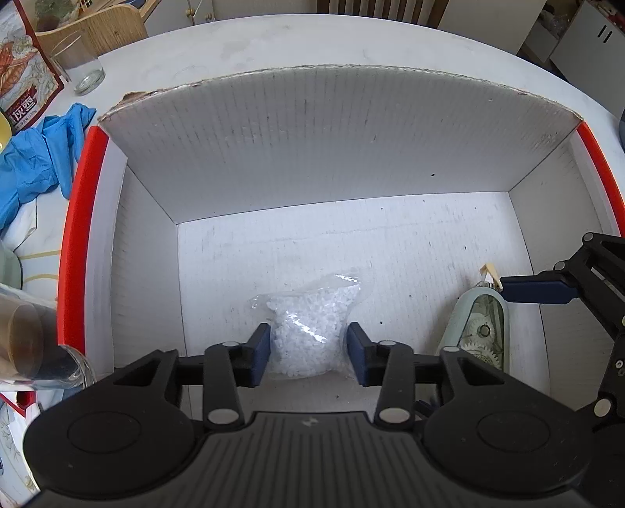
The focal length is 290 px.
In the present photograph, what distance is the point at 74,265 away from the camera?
77 millimetres

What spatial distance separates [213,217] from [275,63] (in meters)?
0.183

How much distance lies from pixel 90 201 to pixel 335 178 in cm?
13.6

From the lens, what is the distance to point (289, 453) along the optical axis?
0.154 feet

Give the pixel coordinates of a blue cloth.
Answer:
(43, 156)

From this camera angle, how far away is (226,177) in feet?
0.512

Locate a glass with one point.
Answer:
(80, 63)

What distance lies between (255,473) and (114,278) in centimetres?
9.8

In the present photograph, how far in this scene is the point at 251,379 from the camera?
0.329ft

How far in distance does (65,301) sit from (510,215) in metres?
0.291

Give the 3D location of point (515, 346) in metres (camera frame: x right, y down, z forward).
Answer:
(0.157, 0.066, 0.176)

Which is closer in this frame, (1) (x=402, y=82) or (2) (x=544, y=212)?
(1) (x=402, y=82)

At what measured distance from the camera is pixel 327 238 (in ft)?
0.640

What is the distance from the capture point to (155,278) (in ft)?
0.478

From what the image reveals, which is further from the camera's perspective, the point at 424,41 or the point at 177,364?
the point at 424,41

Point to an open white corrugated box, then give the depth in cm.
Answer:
(332, 149), 14.9 cm

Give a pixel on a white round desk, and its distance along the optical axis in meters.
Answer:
[313, 43], 0.264 meters

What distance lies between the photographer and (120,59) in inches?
10.33

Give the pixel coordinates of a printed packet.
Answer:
[24,82]

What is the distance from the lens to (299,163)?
0.157 m

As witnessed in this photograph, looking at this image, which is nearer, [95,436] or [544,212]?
[95,436]

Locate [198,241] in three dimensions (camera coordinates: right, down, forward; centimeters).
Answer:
(-7.6, -1.3, 19.0)
